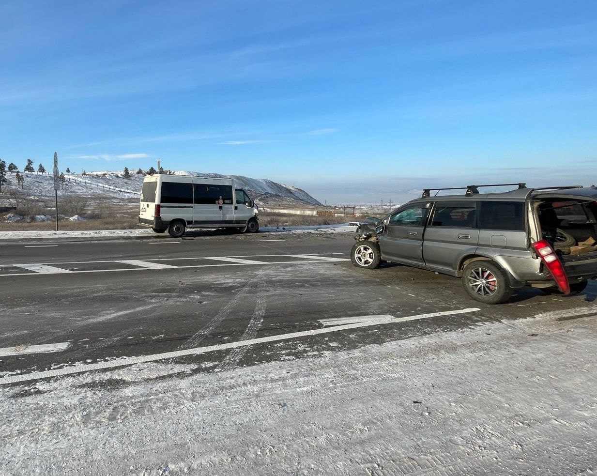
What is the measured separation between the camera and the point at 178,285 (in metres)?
7.60

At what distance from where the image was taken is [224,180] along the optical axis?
18797 mm

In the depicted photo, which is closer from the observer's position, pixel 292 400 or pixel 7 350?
pixel 292 400

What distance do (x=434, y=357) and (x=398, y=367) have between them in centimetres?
49

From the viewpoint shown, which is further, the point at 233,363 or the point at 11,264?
the point at 11,264

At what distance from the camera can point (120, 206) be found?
58250 mm

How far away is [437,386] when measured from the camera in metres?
3.54

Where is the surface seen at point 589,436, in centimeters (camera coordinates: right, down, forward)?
(197, 135, 282)

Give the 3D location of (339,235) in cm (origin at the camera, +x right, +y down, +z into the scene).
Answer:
(190, -11, 1919)

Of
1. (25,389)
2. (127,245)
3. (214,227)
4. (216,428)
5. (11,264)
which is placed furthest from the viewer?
(214,227)

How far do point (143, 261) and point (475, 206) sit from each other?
7950mm

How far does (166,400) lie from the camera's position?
3.25 metres

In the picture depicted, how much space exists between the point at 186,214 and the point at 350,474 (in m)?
16.2

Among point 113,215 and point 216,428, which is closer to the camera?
point 216,428

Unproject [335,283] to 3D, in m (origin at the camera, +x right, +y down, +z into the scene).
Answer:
(0.69, 0.85, 7.77)

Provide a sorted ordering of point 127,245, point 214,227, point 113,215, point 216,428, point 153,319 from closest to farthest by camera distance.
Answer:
1. point 216,428
2. point 153,319
3. point 127,245
4. point 214,227
5. point 113,215

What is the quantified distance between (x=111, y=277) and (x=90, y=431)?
6125mm

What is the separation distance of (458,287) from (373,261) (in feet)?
6.59

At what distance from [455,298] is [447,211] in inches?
58.9

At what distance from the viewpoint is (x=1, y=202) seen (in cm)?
4712

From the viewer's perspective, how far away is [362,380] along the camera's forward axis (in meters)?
3.62

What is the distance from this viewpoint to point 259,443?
8.91 feet

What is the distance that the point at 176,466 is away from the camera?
249 cm
